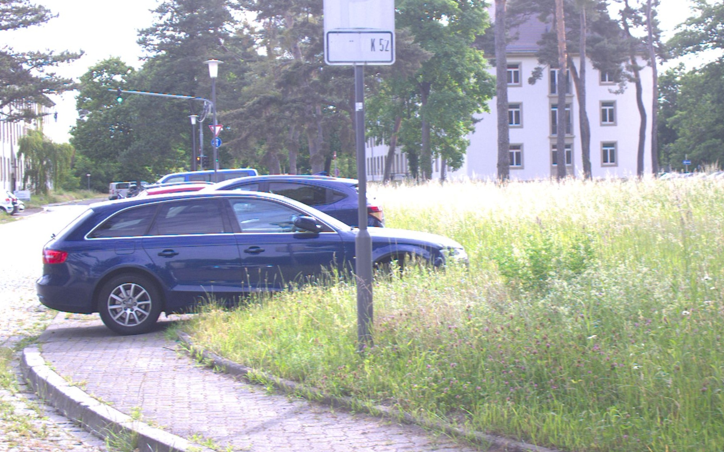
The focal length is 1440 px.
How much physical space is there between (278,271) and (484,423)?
7053mm

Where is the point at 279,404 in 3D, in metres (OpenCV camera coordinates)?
(-0.55, 1.18, 9.57)

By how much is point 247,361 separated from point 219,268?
12.5 ft

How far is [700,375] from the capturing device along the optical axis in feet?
25.0

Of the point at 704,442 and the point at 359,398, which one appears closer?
the point at 704,442

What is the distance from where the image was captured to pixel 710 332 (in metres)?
8.04

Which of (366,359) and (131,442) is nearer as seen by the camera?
(131,442)

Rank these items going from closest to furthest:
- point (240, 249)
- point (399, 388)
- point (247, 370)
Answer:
1. point (399, 388)
2. point (247, 370)
3. point (240, 249)

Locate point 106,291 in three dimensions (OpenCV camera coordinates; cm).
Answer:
(-264, 67, 1483)

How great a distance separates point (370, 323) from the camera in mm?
10569

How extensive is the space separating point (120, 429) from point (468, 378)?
7.01ft

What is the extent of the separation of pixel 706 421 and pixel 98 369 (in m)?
5.84

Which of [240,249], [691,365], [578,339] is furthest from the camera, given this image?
[240,249]

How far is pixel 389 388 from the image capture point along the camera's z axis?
358 inches

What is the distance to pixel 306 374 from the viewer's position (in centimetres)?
1005

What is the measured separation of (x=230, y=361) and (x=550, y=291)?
2660 mm

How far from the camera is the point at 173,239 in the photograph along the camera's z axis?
48.7 feet

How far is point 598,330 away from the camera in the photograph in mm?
8558

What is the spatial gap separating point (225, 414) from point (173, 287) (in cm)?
575

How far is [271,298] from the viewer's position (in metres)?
13.0

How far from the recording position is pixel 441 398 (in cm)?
854

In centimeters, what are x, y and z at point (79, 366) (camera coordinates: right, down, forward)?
(-234, 116, 1189)

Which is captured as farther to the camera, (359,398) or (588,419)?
(359,398)
